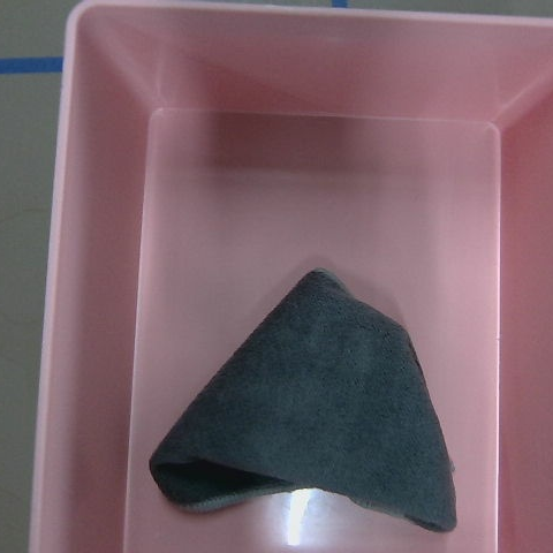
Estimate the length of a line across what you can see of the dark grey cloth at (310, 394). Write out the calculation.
Real size: about 12.4 cm
Endpoints: (303, 487), (320, 270)
Size in pixels = sqrt((320 - 303)^2 + (487 - 270)^2) = 218 px
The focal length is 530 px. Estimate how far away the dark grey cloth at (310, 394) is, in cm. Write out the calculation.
Depth = focal length * real size / size in pixels = 530 * 12.4 / 218 = 30.1 cm
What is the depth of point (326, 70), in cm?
28.7
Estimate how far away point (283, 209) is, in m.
0.335
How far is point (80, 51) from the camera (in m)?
0.239
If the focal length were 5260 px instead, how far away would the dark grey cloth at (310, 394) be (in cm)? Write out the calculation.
Depth = focal length * real size / size in pixels = 5260 * 12.4 / 218 = 299.2 cm
